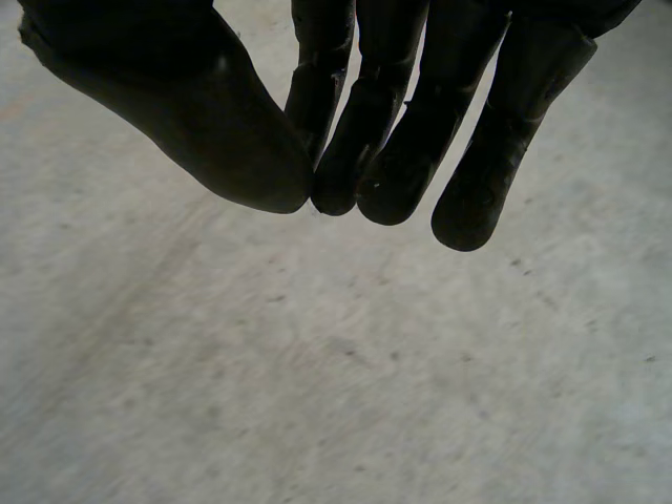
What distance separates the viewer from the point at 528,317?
25.19 inches

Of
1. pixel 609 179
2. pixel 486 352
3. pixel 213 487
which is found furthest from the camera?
pixel 609 179

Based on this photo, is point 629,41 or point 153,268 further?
point 629,41

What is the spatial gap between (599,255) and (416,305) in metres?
0.34

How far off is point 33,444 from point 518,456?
61.5cm

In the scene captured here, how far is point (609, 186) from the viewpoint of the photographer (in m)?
0.76

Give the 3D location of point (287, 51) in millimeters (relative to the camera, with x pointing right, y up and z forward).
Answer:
(-87, 378, 792)

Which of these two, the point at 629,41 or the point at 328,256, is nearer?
the point at 328,256

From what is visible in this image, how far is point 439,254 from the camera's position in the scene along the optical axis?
664 millimetres

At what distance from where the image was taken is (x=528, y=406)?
0.58 metres

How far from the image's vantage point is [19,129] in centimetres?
65.4

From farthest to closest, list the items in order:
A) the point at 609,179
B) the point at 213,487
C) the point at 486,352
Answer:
the point at 609,179
the point at 486,352
the point at 213,487

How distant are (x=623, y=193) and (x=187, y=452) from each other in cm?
84.0

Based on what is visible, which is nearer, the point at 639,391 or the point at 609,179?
the point at 639,391

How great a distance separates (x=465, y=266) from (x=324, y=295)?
0.23m

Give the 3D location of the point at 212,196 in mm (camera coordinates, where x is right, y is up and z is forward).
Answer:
(-189, 81, 652)

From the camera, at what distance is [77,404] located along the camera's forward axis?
20.14 inches

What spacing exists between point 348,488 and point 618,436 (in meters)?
0.40

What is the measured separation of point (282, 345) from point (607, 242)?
0.58m

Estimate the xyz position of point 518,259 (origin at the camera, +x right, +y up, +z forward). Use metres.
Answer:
(0.305, -0.019, 0.678)

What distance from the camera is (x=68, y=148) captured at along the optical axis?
65.2 centimetres

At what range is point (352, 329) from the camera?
23.52 inches

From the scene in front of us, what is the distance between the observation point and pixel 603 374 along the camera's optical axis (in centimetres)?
61.8
